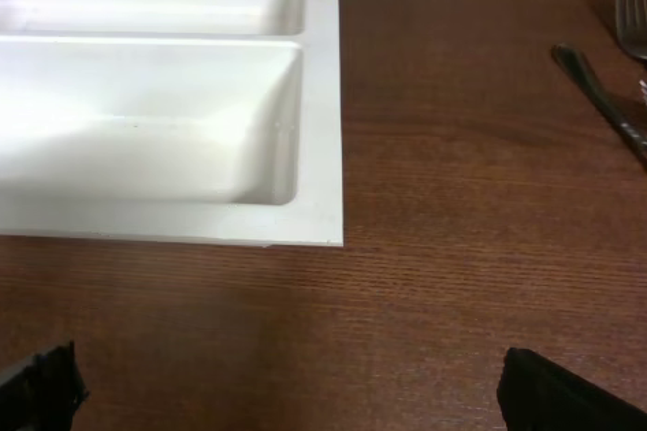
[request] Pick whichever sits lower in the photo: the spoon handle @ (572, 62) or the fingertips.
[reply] the fingertips
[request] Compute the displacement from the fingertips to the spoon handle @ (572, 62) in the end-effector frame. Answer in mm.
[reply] right: 182, up: 38 and forward: 223
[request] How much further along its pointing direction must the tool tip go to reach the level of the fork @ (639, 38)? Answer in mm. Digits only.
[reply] 241
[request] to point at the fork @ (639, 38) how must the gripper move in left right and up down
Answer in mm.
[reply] right: 234 and up: 51
